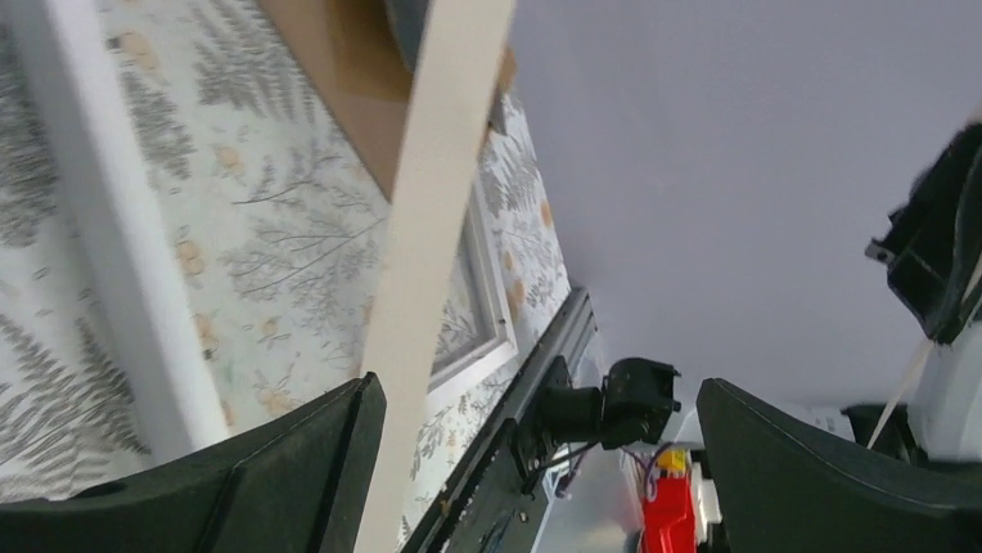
<question>Distance from the jaw tips to the brown backing board @ (x=346, y=90) along the approach axis (metres)?</question>
<answer>About 0.292 m.</answer>
<question>L/R offset to the brown backing board @ (x=346, y=90) from the tips (metres)?</question>
<answer>Left by 0.142 m.</answer>
